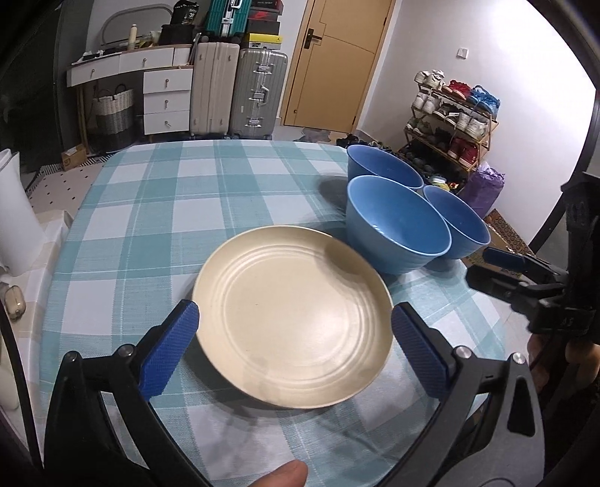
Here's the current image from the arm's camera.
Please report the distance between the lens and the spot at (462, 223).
0.474 m
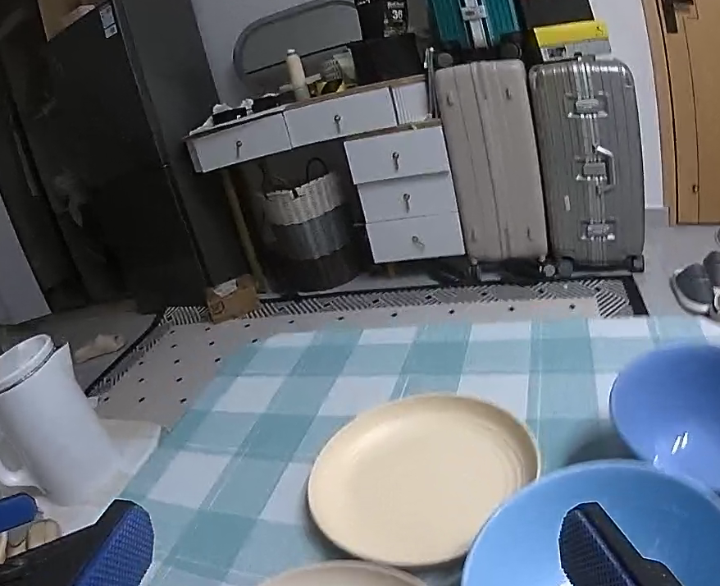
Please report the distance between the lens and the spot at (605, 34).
1.553 m
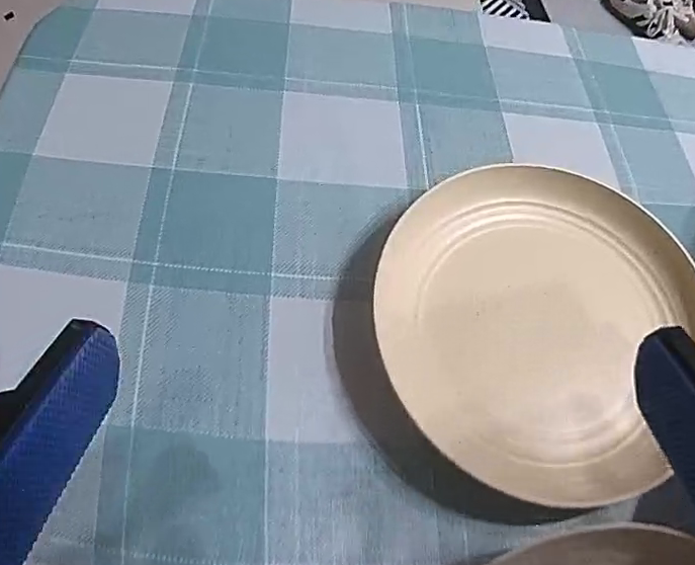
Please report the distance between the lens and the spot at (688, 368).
0.094 m
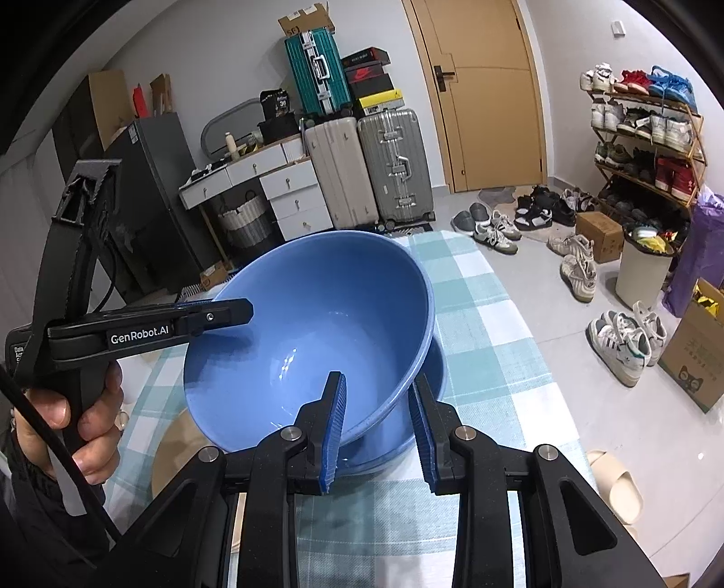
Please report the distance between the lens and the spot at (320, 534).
0.212 m
